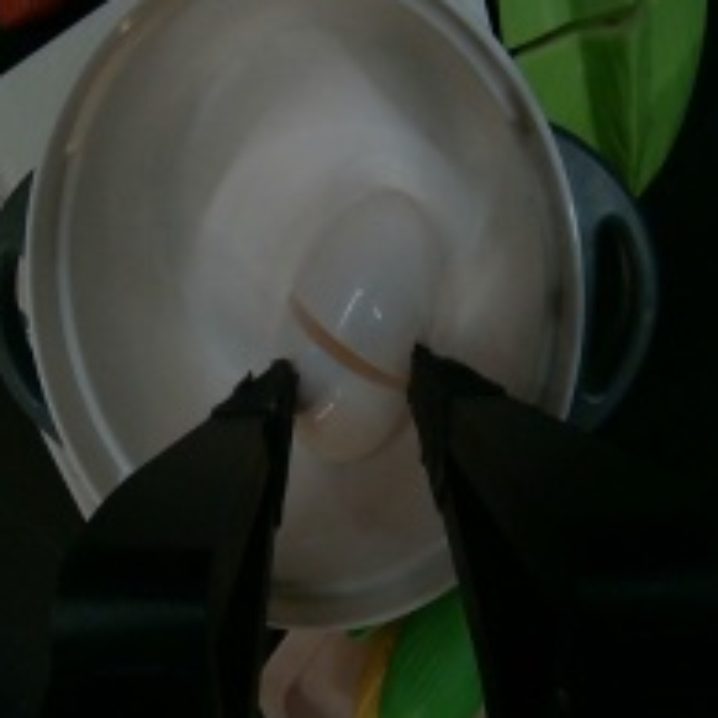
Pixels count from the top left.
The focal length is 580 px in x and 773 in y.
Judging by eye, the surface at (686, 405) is 21.2cm from the camera.
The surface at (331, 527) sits 15.9cm from the camera.
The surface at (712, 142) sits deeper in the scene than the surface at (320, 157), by 3.5cm.
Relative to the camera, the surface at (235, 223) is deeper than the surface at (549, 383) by 2.8cm.
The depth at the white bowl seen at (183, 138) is 14.4cm.
